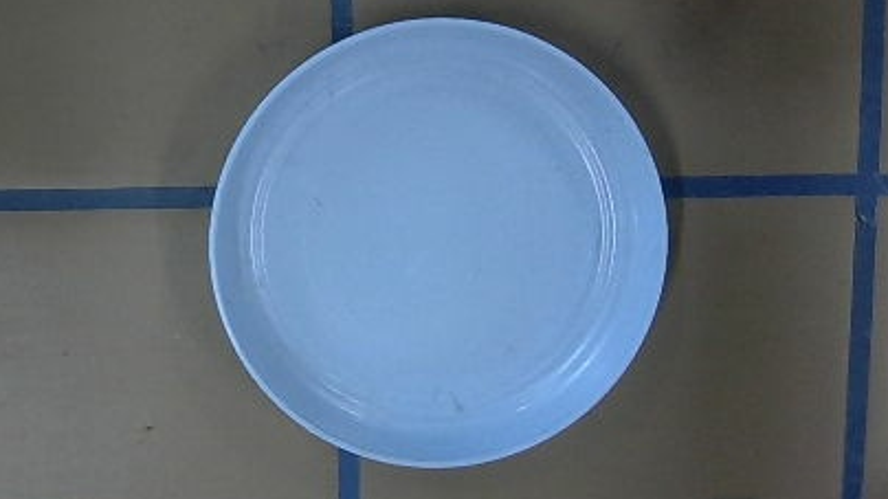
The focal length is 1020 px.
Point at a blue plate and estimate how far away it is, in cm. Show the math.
Pixel: (438, 240)
Opposite edges: (276, 404), (601, 79)
Apparent size = √((601 − 276)² + (404 − 79)²) = 460 px
Actual size ≈ 20.5 cm
Depth = focal length × actual size / apparent size = 1020 × 20.5 / 460 = 45.5 cm
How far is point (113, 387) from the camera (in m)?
0.481
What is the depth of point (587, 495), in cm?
48.6
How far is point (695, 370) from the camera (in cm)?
48.0
